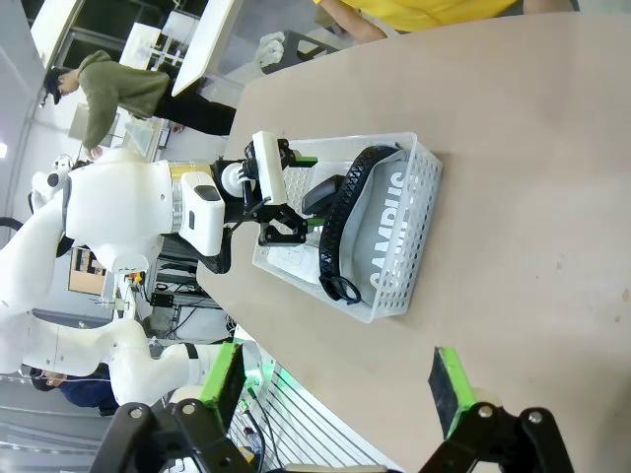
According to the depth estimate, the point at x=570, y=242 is 28.0 centimeters from the camera.
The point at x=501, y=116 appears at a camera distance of 35.2 centimeters.
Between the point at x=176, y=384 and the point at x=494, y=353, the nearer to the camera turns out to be the point at x=494, y=353.
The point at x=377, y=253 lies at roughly 41.7 centimeters from the camera.
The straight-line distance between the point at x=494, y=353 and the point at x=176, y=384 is 69.9 centimeters.
